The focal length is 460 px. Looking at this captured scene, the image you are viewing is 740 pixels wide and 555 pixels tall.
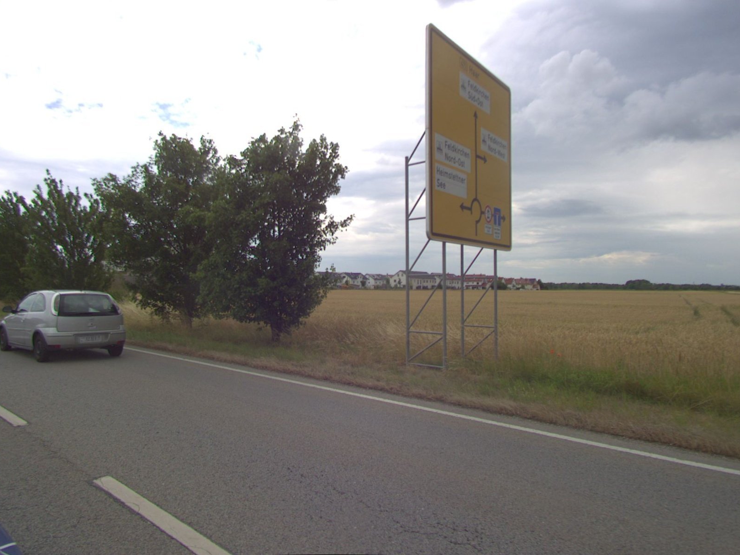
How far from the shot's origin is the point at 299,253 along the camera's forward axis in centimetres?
1211

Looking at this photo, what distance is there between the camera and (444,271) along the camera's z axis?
809cm

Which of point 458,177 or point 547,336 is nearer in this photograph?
point 458,177

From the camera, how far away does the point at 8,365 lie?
815 centimetres

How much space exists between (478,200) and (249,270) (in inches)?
227

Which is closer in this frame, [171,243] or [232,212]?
[232,212]

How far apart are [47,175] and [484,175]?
20280mm

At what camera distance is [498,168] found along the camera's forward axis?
9827 millimetres

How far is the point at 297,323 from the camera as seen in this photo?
477 inches

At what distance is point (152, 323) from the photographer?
8.57 m

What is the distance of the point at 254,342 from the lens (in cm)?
1167

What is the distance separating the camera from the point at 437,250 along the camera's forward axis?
807 cm

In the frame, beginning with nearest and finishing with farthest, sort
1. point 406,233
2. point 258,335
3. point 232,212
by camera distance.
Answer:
point 406,233 < point 232,212 < point 258,335

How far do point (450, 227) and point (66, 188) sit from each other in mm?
21128

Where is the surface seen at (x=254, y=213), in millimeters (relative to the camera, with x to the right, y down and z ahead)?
(-2725, -1454, 10713)

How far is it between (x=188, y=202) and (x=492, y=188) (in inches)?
356

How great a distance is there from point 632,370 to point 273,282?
7.71 meters

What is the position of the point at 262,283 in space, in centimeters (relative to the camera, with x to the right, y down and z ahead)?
(-254, 13, 1075)

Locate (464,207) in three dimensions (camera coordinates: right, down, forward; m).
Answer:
(1.69, -1.23, 8.50)

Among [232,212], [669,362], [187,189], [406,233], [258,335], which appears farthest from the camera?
[258,335]

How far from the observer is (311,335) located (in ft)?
51.3

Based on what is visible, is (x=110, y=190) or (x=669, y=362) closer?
(x=669, y=362)

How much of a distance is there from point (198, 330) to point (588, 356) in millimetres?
11110
